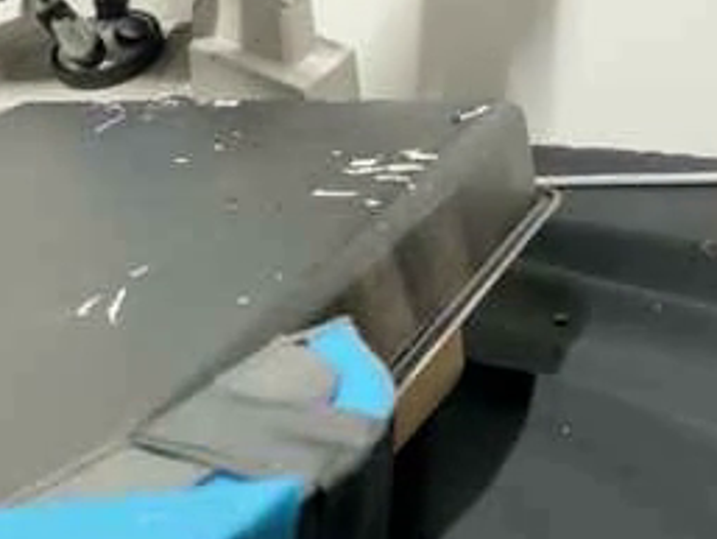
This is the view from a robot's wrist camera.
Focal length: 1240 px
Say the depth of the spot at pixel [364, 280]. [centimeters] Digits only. 38.3
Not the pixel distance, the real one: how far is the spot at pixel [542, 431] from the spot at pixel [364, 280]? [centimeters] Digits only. 14.4
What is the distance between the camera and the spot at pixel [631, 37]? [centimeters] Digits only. 87.4
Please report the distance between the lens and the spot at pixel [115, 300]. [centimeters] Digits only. 35.1
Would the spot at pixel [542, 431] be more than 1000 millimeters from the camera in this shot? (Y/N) N
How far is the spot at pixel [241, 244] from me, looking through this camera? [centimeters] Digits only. 38.5
